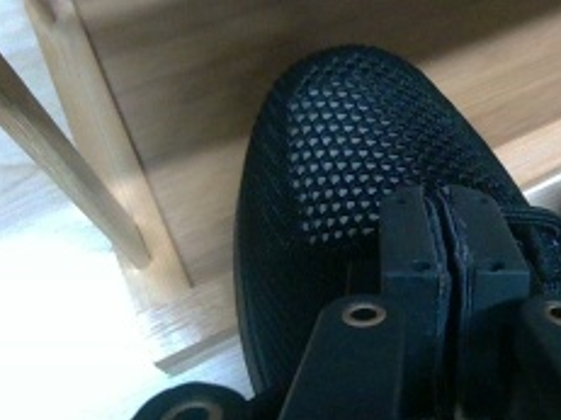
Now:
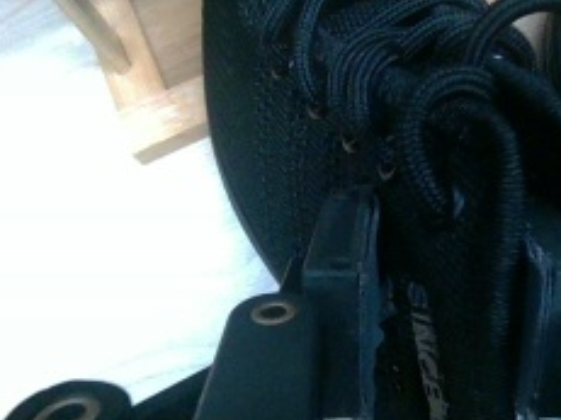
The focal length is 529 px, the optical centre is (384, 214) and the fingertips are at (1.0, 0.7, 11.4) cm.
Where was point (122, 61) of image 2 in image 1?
[141, 254]
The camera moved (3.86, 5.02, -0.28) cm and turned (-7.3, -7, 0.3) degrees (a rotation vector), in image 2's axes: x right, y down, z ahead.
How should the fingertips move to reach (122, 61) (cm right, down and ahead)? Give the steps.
Same point in image 1: (141, 254)
Lens distortion: small
Corrected for the turn = (141, 254) rotated by (7.3, 7, -0.3) degrees = (216, 187)
Parallax in y = 187 - 61 = 126 px
Pixels from centre = 187 - 214 = -27 px
Depth = (focal length × move down - pixels from centre × move ahead) / parallax = (529 × 5.02 - (-27) × (-0.28)) / 126 = (2655.58 - 7.56) / 126 = 2648.02 / 126 = 21.0 cm
Right of the camera = (x - centre x) × depth / focal length = (122 - 384) × 21.0 / 529 = -10.4 cm
Down from the camera = (y - centre y) × depth / focal length = (61 - 214) × 21.0 / 529 = -6.1 cm
From the fingertips = (right, down, depth) - fingertips = (-10.4, -6.1, 21.0) - (1.0, 0.7, 11.4) = (-11.4, -6.8, 9.6) cm
If I closed now, would that point be between the fingertips? no
